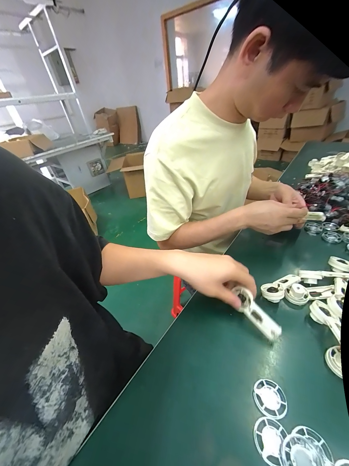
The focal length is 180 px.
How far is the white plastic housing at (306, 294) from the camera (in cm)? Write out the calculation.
Opposite edges: (284, 291), (334, 293)
Actual size ≈ 9.4 cm
Size in the image = √((334 − 284)² + (293 − 291)²) = 50 px
Depth = focal length × actual size ÷ size in the image = 180 × 9.4 ÷ 50 = 33.8 cm
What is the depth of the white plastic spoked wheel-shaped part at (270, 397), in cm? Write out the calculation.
Opposite edges: (270, 380), (270, 417)
Actual size ≈ 5.0 cm
Size in the image = 417 − 380 = 37 px
Depth = focal length × actual size ÷ size in the image = 180 × 5.0 ÷ 37 = 24.3 cm
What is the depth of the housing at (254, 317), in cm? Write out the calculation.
Opposite edges: (233, 288), (277, 339)
Actual size ≈ 11.4 cm
Size in the image = √((277 − 233)² + (339 − 288)²) = 67 px
Depth = focal length × actual size ÷ size in the image = 180 × 11.4 ÷ 67 = 30.6 cm
